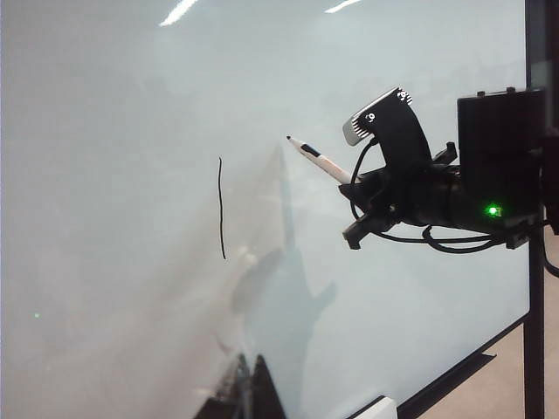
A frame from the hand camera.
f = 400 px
Distance between end-effector fingertips and the slim white plastic marker pen at (330, 170)? A rough figure will do.
Answer: approximately 39 cm
Is the whiteboard at (128, 314) less than 70 cm from where the fingers end? Write 1 for yes and 0 for no.
Answer: 1
